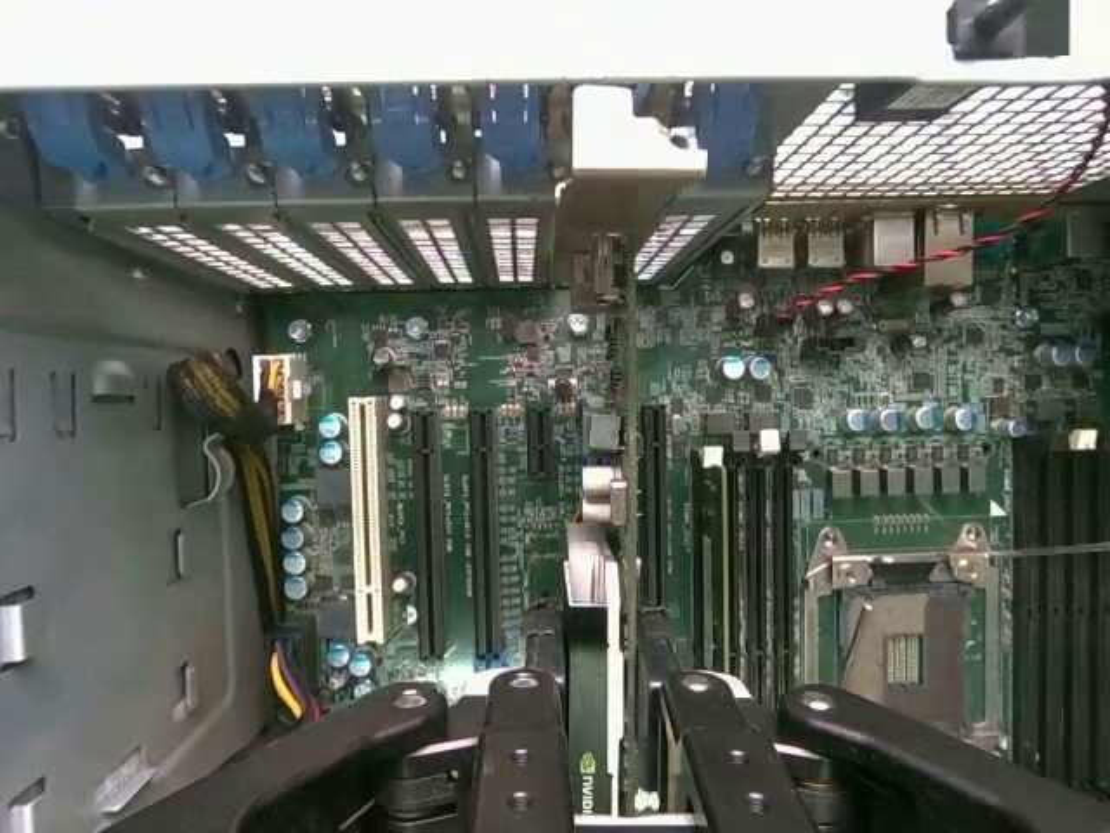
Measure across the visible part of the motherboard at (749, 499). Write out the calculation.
True span ≈ 27.3 cm
Opposite edges: (284, 517), (1020, 489)
Span in the image = sqrt((1020 - 284)^2 + (517 - 489)^2) = 737 px
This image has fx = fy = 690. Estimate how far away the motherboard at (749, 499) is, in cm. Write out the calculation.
Depth = focal length * true span / span in the image = 690 * 27.3 / 737 = 25.6 cm
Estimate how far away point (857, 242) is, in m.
0.234
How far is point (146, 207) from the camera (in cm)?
13.7
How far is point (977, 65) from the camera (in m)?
0.103
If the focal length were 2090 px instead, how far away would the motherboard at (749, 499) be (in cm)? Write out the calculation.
Depth = focal length * true span / span in the image = 2090 * 27.3 / 737 = 77.4 cm
